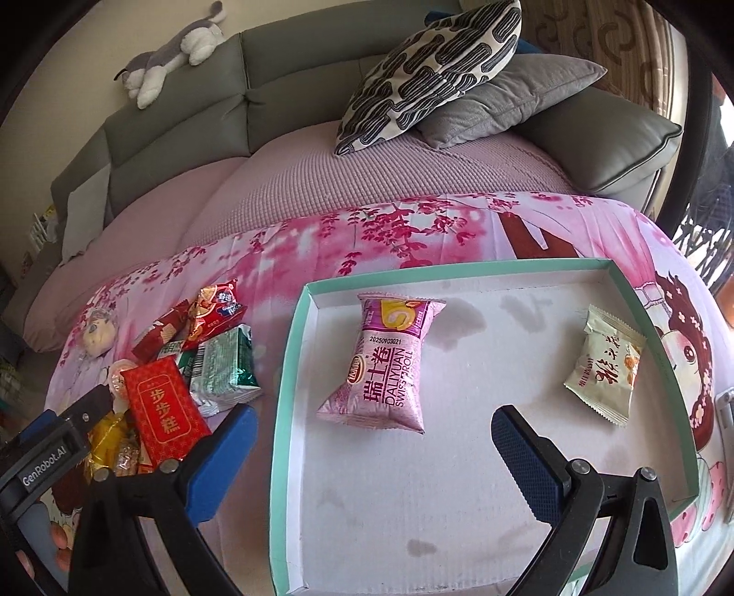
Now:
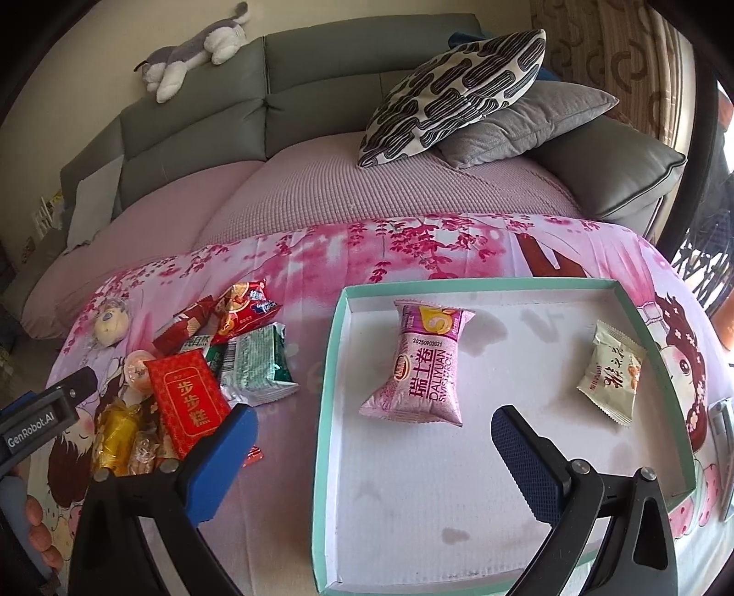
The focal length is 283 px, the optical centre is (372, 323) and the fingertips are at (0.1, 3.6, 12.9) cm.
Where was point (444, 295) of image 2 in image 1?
[413, 285]
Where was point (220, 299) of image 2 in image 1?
[192, 304]
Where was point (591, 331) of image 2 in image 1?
[582, 317]
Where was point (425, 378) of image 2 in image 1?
[380, 380]
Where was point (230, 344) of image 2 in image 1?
[200, 349]
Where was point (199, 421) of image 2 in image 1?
[170, 428]
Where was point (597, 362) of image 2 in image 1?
[588, 354]
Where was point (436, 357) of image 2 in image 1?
[394, 357]
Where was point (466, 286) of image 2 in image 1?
[440, 273]
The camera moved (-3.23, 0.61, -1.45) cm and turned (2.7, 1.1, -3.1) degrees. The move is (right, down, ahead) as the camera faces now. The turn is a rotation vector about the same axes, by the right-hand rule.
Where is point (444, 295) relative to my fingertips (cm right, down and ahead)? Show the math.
In image 1: (413, 285)
Lens distortion: small
Corrected for the turn = (413, 285) rotated by (-2.7, -1.1, 3.1) degrees = (409, 301)
Shift in x = 409 − 444 = -35 px
Pixels from centre = 409 − 372 = 37 px
Depth = (focal length × move right − pixels from centre × move ahead) ÷ shift = (283 × (-3.23) − 37 × (-1.45)) ÷ (-35) = (-914.09 − (-53.65)) ÷ (-35) = -860.44 ÷ (-35) = 24.6 cm
Right of the camera ≈ 6.4 cm
Down from the camera ≈ -2.5 cm
Offset = (right, down, depth) − fingertips = (6.4, -2.5, 24.6) − (0.1, 3.6, 12.9) = (6.3, -6.1, 11.7) cm
If I closed now, would that point be between the fingertips? no
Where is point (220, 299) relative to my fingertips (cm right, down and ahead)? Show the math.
In image 1: (192, 304)
Lens distortion: too large to triangulate
Estimated depth ≈ 25.6 cm
Right of the camera ≈ -15.3 cm
Down from the camera ≈ -2.4 cm
Offset = (right, down, depth) − fingertips = (-15.3, -2.4, 25.6) − (0.1, 3.6, 12.9) = (-15.4, -6.0, 12.7) cm
If I closed now, would that point be between the fingertips? no
